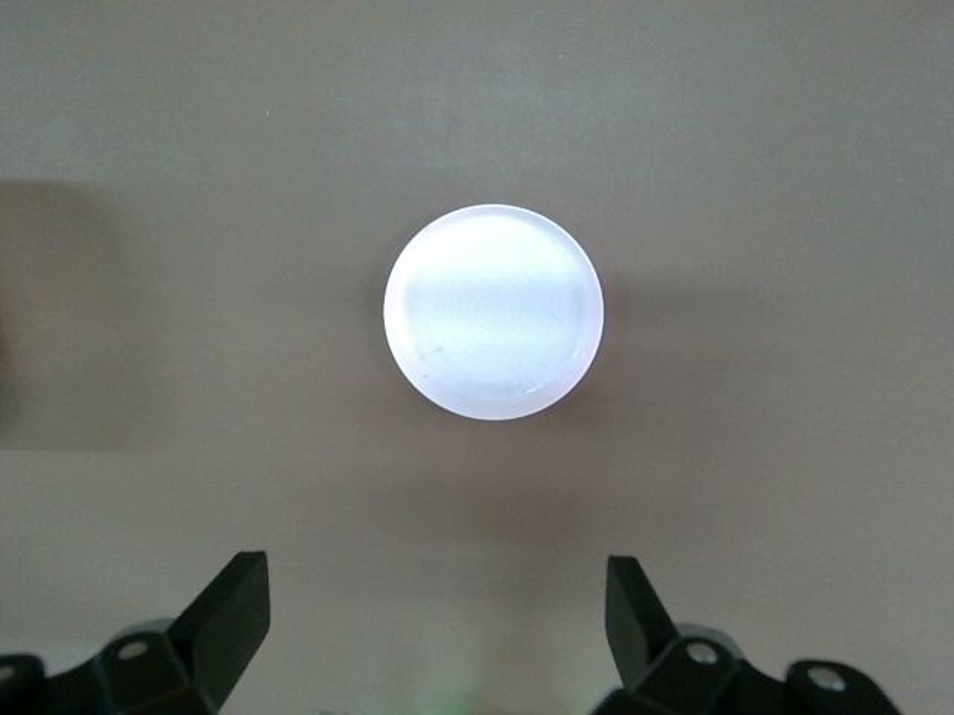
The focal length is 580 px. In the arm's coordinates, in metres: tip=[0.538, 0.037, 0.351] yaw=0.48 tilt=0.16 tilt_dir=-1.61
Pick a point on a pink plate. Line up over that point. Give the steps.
Pink plate: pixel (494, 313)
Where the gripper would land: (496, 327)
Offset right in the image ≈ -0.002 m
Offset up in the image ≈ 0.012 m
Image right, in the arm's axes = (cos(yaw), sin(yaw)) = (cos(0.48), sin(0.48)) = (0.887, 0.462)
Image up, in the arm's axes = (-sin(yaw), cos(yaw)) = (-0.462, 0.887)
Move = offset right × image right + offset up × image up = -0.002 × (0.887, 0.462) + 0.012 × (-0.462, 0.887) = (-0.007, 0.010) m
New position = tip + move = (0.538, 0.037) + (-0.007, 0.010) = (0.531, 0.047) m
Distance to move = √((-0.007)² + 0.010²) = 0.012 m
Lined up before moving (within 0.02 m)? 0.012 < 0.02, so yes
